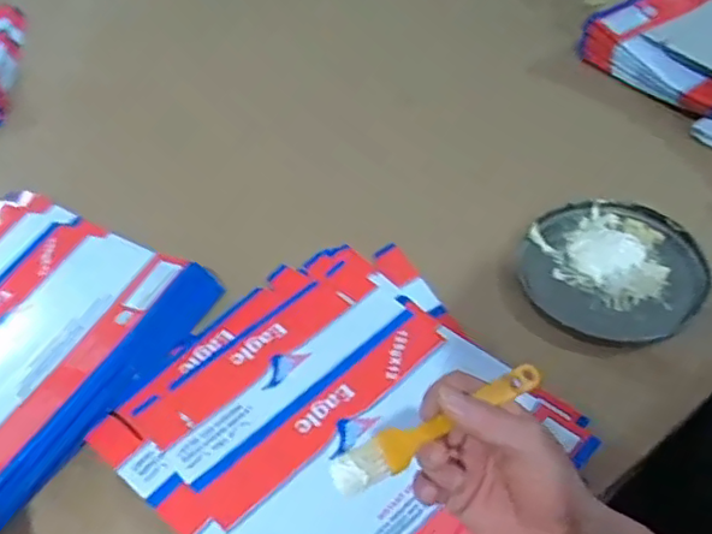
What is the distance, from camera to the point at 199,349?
60.7 cm

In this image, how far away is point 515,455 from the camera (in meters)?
0.357

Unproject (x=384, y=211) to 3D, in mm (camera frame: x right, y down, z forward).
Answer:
(46, -91, 1095)

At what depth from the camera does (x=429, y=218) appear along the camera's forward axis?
3.494 ft

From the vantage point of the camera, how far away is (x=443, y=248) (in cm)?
109.7

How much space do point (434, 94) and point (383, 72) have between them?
11.0 cm

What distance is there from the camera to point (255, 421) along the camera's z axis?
550mm

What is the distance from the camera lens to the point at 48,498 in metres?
0.526

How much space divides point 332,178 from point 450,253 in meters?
0.227

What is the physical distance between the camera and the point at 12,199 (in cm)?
77.6

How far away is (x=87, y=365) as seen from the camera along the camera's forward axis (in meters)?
0.573

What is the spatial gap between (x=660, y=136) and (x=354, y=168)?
1.494 feet

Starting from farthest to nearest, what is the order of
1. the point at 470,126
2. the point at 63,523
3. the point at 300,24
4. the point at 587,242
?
the point at 300,24, the point at 470,126, the point at 587,242, the point at 63,523

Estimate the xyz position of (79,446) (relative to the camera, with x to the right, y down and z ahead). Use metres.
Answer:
(-0.222, 0.145, 0.547)

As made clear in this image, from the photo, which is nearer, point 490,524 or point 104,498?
point 490,524

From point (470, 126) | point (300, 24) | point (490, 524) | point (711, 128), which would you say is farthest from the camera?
point (300, 24)

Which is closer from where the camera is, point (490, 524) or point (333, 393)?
point (490, 524)

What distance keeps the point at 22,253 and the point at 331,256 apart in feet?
1.060

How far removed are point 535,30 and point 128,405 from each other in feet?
2.650

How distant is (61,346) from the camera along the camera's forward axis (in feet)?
1.954

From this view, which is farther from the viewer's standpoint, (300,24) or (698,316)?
(300,24)

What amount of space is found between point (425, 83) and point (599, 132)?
0.221 m

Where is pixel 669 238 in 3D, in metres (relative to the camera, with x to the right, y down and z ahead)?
(0.306, -0.028, 0.651)
